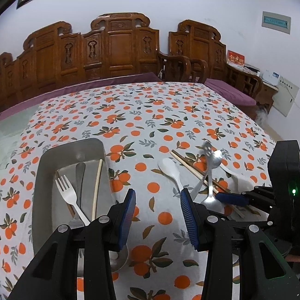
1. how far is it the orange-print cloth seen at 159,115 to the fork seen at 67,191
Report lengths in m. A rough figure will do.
0.31 m
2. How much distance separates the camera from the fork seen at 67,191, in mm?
193 mm
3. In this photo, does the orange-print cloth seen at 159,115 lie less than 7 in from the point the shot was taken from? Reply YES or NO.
NO
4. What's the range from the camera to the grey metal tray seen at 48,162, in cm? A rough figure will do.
21 cm
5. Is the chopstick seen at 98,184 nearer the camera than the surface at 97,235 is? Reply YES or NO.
NO
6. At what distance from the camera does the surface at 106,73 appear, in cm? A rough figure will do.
106 cm
